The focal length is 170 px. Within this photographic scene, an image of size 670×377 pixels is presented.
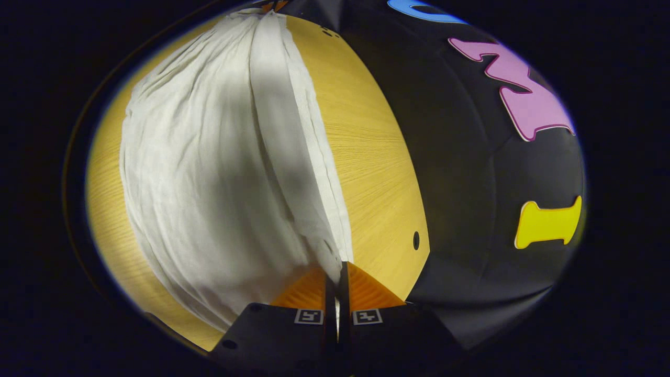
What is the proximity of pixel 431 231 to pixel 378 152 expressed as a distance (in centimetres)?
37.2

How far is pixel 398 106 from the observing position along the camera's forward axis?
1.397 ft

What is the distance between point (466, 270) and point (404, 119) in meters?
0.61

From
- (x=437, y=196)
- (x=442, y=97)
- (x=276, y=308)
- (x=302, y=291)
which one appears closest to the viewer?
(x=276, y=308)

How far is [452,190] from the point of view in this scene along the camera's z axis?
387mm

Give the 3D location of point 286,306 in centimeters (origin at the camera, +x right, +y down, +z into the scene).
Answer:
(-2.8, 7.2, 7.1)

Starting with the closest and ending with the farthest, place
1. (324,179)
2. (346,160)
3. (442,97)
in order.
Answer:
(324,179), (346,160), (442,97)

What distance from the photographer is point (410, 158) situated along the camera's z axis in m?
0.47

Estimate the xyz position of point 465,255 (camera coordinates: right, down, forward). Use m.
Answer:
(0.420, 0.229, 0.389)

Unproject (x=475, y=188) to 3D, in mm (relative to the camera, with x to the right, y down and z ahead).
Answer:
(362, -14, 328)

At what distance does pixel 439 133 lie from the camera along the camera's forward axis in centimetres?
36.1

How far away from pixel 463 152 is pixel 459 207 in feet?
0.58

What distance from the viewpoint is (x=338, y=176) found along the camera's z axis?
22.1cm

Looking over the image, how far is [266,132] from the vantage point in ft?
0.44

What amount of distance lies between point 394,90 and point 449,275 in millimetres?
739

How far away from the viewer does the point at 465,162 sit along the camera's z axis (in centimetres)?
33.2

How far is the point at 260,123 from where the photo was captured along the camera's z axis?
0.13m

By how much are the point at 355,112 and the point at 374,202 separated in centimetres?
20.1

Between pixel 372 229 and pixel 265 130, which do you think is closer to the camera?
pixel 265 130

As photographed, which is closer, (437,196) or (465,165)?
(465,165)

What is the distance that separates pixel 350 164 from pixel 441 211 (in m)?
0.37

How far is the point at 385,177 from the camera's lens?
1.033ft

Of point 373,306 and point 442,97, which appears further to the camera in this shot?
point 442,97
